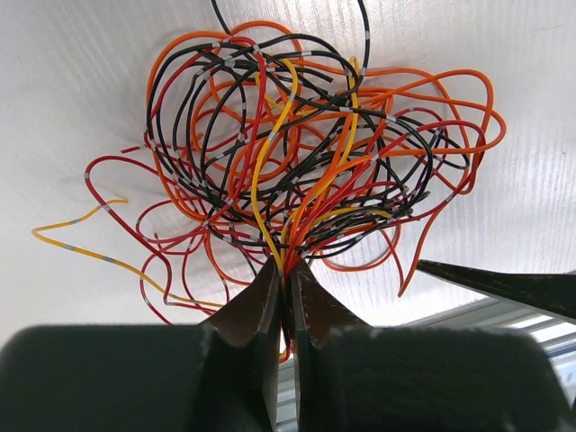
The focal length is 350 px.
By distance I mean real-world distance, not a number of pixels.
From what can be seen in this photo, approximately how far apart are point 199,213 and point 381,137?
92 millimetres

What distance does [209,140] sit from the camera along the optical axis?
0.16 m

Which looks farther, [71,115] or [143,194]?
[143,194]

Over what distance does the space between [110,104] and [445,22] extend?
142 millimetres

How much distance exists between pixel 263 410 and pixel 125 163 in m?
0.13

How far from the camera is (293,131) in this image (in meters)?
0.15

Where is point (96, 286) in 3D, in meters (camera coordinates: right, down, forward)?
(-0.106, 0.036, 0.193)

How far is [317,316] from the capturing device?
8.2 cm

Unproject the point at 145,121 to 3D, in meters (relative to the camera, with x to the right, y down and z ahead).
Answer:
(-0.061, -0.042, 0.149)

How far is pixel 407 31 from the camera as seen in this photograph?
0.475 ft

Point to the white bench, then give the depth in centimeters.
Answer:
(72, 72), 13.4 centimeters

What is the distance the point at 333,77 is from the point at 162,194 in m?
0.10

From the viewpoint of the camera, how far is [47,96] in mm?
137

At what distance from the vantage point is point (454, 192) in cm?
18.8

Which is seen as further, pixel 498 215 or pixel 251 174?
pixel 498 215

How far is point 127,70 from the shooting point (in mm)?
137

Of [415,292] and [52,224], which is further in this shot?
[415,292]

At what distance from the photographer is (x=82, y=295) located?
195 millimetres
